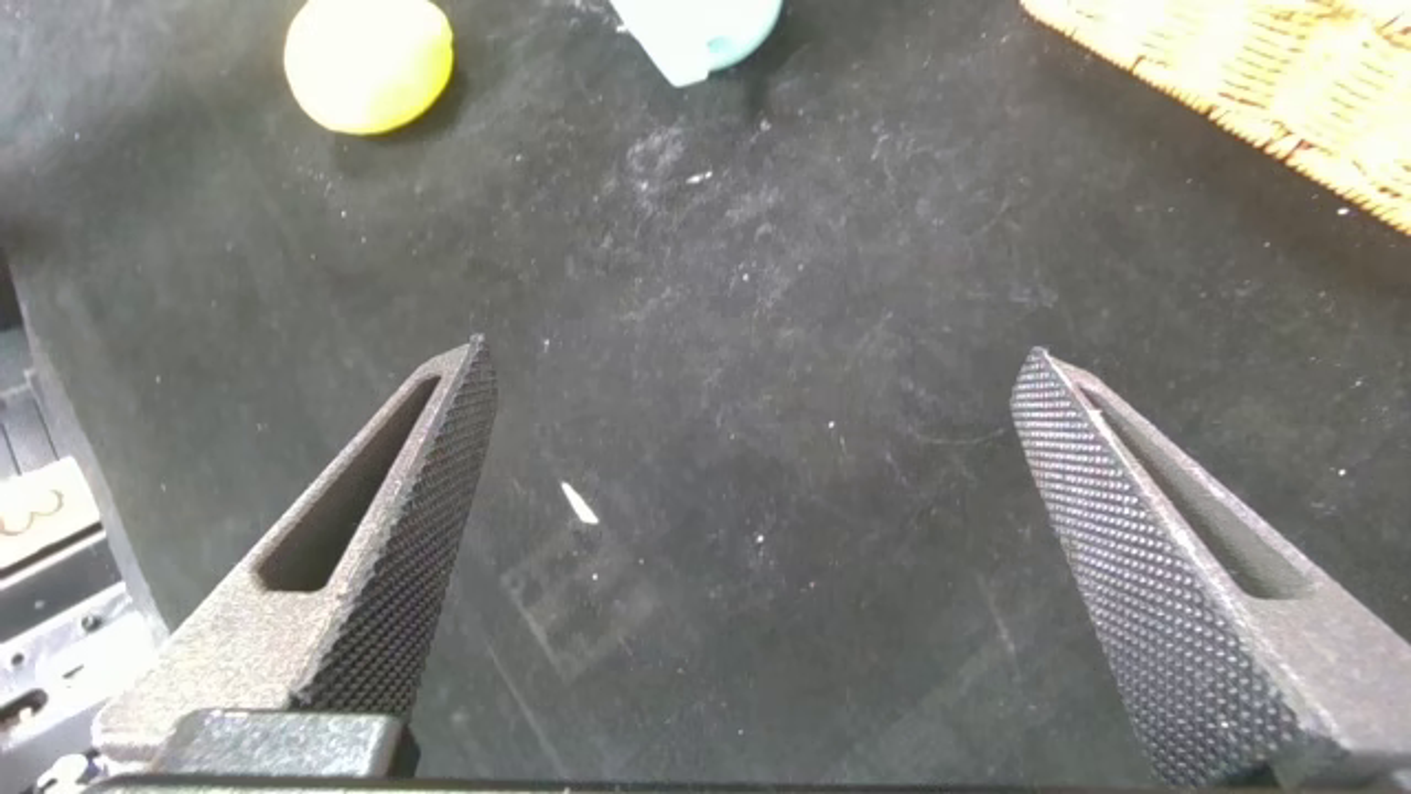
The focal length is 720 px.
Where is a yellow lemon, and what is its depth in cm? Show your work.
Position in the image: (369, 56)
Edge pixels: (285, 67), (450, 67)
Span in pixels = 450 - 285 = 165 px
Physical span: about 7.8 cm
Distance from the camera = focal length * physical span / span in pixels = 720 * 7.8 / 165 = 34.0 cm
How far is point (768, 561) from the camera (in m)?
0.260
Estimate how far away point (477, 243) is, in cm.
33.9
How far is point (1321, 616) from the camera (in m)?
0.073
